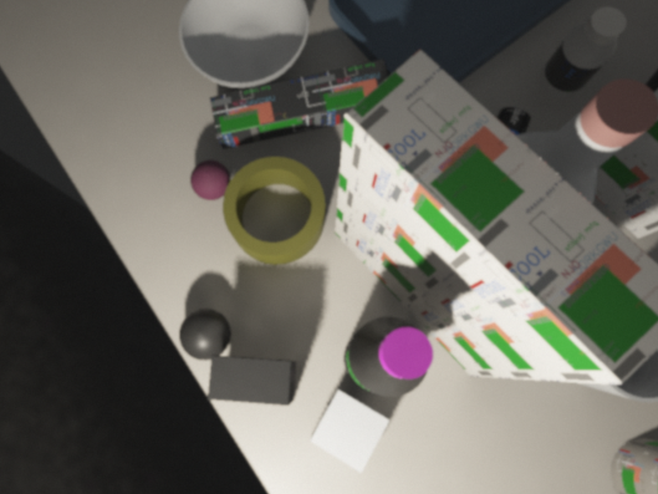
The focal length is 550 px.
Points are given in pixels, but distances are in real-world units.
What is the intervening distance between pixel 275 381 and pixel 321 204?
0.178 meters

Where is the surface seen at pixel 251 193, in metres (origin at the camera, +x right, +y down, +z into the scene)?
(-0.084, -0.058, 0.585)

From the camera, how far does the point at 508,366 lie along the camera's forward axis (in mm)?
419

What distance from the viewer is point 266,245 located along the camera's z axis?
1.741 ft

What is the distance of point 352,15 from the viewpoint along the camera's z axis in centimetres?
63.6

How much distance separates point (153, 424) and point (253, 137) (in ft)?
1.477

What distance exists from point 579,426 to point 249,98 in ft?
1.505

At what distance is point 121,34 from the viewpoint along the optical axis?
63.3 centimetres

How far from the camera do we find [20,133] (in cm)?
159.6

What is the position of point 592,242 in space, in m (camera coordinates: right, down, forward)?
(0.134, -0.002, 0.295)

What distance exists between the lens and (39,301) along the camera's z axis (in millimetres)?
662

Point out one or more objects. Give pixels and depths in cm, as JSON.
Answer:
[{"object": "bowl", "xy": [244, 27], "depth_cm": 63.1}, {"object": "bottle", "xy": [394, 354], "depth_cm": 33.0}, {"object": "box", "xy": [251, 380], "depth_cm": 46.4}]

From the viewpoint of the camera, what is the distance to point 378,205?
0.385 metres

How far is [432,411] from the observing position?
0.546 m
